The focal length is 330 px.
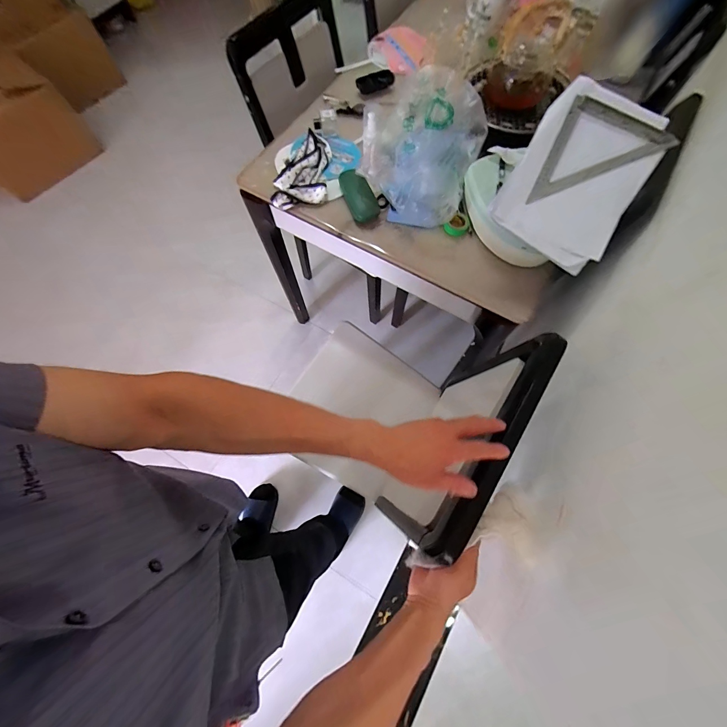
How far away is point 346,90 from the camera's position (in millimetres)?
983

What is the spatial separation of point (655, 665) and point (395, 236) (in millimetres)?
785

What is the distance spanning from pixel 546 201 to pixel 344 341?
2.126ft

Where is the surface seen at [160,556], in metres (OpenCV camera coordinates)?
(-0.182, 0.173, 0.294)

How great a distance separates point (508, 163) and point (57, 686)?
948 mm

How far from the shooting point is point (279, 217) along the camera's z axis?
897 mm

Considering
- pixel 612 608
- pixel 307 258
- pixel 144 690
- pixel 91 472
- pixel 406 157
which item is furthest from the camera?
pixel 307 258

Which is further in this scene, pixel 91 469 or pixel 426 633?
pixel 426 633

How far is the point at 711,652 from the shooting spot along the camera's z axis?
0.253 metres

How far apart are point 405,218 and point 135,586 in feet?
2.566

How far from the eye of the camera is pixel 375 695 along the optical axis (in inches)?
13.41

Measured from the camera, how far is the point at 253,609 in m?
0.431

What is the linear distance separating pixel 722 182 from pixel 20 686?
95.2 centimetres

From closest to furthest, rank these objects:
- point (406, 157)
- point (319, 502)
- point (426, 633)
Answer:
point (426, 633) < point (406, 157) < point (319, 502)

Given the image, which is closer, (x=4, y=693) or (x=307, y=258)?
(x=4, y=693)

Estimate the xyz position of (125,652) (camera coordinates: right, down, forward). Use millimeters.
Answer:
(-156, 190, 215)

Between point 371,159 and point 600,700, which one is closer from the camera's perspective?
point 600,700

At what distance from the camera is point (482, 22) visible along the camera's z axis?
101.9 cm

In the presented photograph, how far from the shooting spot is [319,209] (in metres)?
0.828

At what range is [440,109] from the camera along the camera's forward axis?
0.672 meters

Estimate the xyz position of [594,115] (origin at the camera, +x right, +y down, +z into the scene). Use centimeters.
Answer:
(42.9, -45.9, 60.6)

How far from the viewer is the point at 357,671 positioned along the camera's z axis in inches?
14.28

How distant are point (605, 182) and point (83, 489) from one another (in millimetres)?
870
